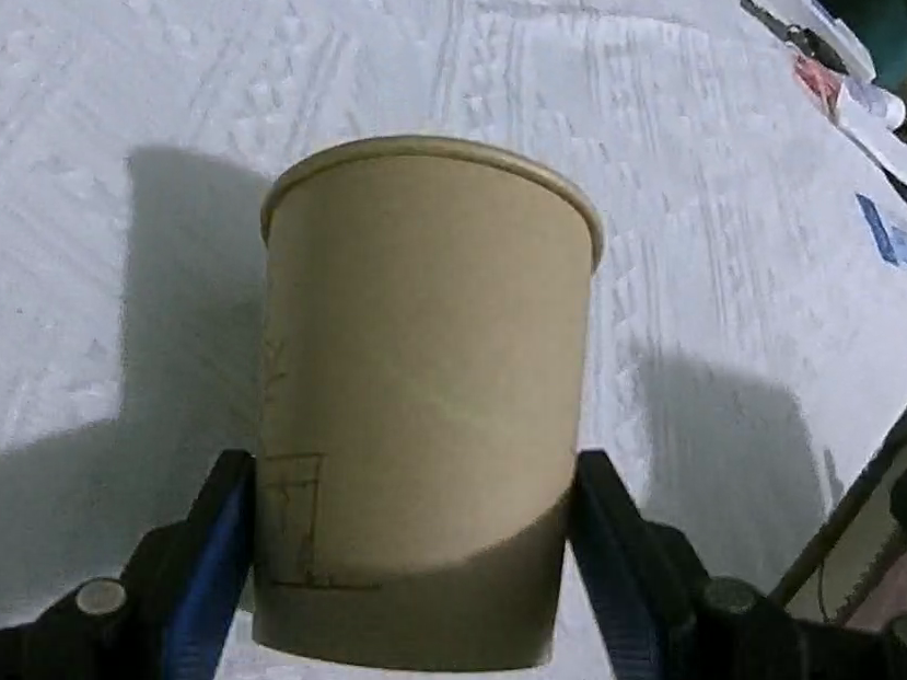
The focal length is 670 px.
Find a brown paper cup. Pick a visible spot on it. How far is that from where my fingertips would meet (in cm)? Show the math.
Where the fingertips would meet: pixel (407, 466), depth ≈ 13.1 cm
Brown paper cup: pixel (418, 400), depth ≈ 10.3 cm
Forward = object depth − fingertip depth = 10.3 − 13.1 = -2.8 cm
Right of the fingertips ≈ 0.2 cm
Down from the fingertips ≈ -1.8 cm
Straight-line distance = √(forward² + right² + down²) = √((-2.8)² + 0.2² + (-1.8)²) = 3.3 cm
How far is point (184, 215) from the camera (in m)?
0.167
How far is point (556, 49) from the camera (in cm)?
28.8
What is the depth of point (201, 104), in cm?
18.6
